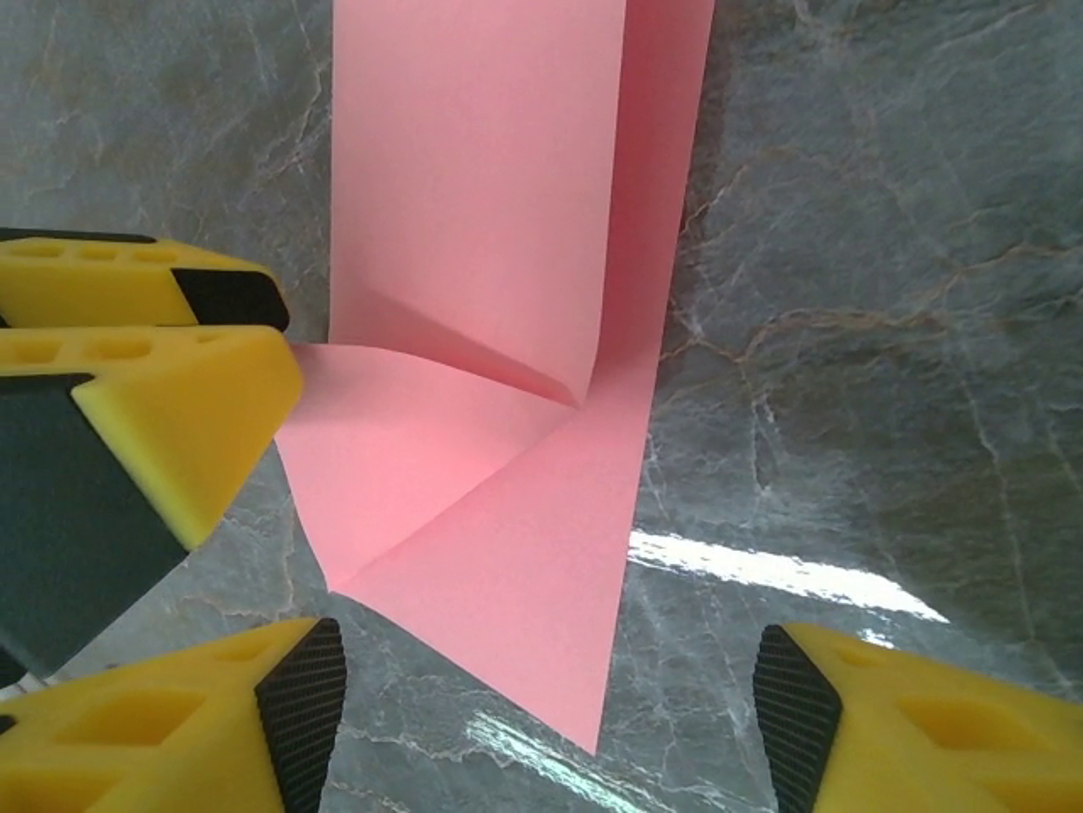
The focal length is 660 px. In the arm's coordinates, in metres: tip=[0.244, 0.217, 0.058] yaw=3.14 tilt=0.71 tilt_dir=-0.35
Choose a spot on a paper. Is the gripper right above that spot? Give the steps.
Paper: at (464, 456)
Spot straight below the gripper: (692, 545)
Offset right in the picture ~ -0.056 m
Offset up in the picture ~ 0.008 m
Picture right, in the arm's axes = (cos(yaw), sin(yaw)) = (cos(3.14), sin(3.14)) = (-1.000, 0.002)
Picture up, in the arm's axes = (-sin(yaw), cos(yaw)) = (-0.002, -1.000)
Move = offset right * picture right + offset up * picture up = -0.056 * (-1.000, 0.002) + 0.008 * (-0.002, -1.000) = (0.056, -0.008) m
New position = tip + move = (0.244, 0.217) + (0.056, -0.008) = (0.300, 0.209) m
Length of the move = sqrt(0.056**2 + (-0.008)**2) = 0.057 m
Lined up (within 0.02 m)? 0.057 >= 0.02, so no
